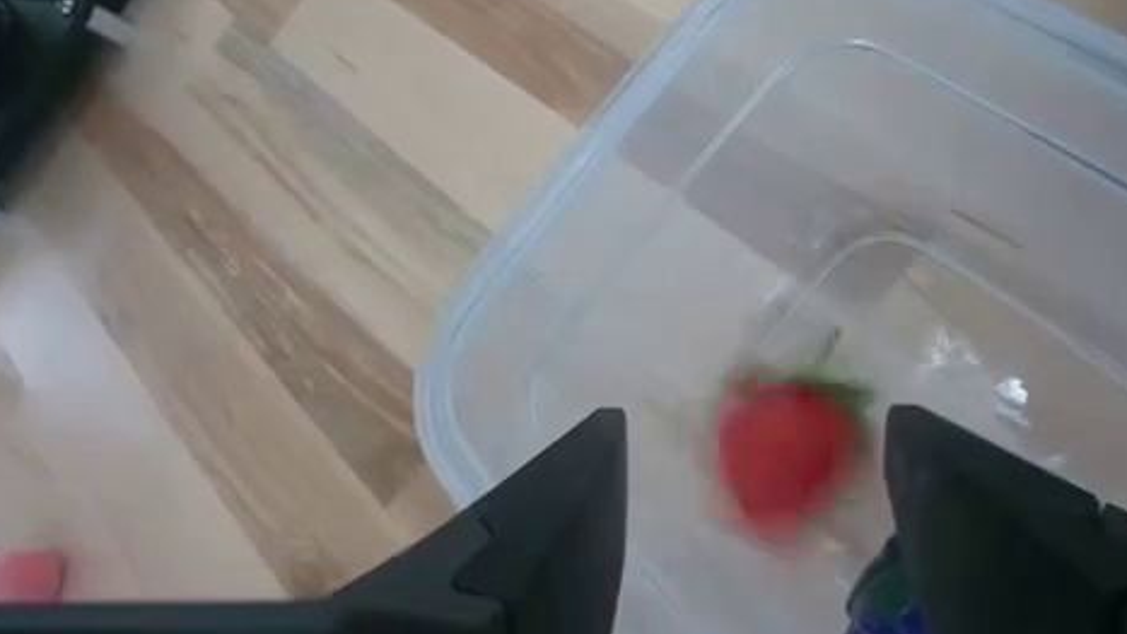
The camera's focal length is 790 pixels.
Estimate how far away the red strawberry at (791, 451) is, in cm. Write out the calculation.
Real span ≈ 3.9 cm
Endpoints: (791, 379), (791, 536)
Apparent span = 536 - 379 = 157 px
Distance = focal length * real span / apparent span = 790 * 3.9 / 157 = 19.6 cm
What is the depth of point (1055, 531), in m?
0.068
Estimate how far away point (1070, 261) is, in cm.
18.8
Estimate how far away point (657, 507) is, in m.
0.211
